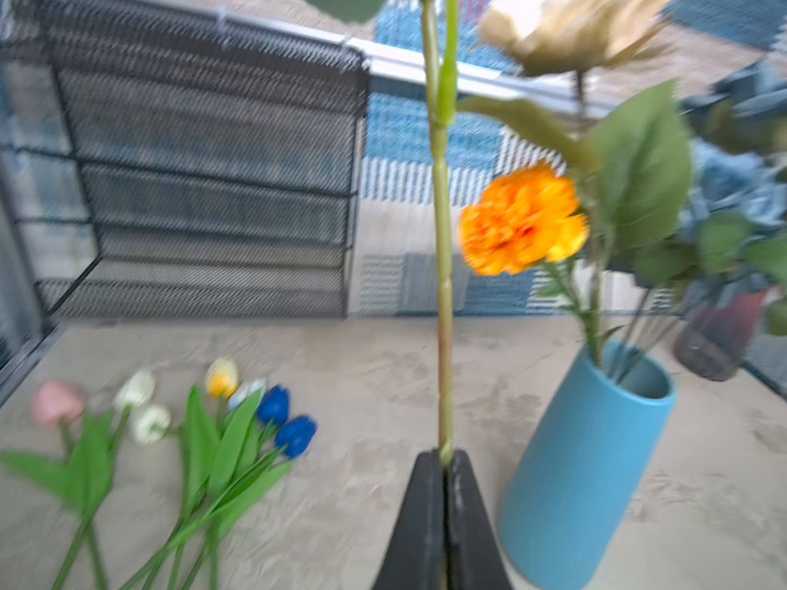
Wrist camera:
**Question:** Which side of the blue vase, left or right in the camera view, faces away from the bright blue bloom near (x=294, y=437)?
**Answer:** Right.

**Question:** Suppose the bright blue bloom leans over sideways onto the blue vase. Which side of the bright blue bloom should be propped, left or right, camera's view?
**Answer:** Right.

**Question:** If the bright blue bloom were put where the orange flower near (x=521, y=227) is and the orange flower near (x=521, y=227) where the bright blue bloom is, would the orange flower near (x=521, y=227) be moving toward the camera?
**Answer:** No.

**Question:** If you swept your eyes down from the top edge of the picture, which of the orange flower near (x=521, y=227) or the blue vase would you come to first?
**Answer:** The orange flower.

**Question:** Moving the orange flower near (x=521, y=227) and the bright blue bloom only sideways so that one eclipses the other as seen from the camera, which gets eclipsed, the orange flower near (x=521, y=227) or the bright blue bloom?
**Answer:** The bright blue bloom.

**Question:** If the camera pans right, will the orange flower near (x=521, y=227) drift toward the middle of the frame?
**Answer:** Yes.

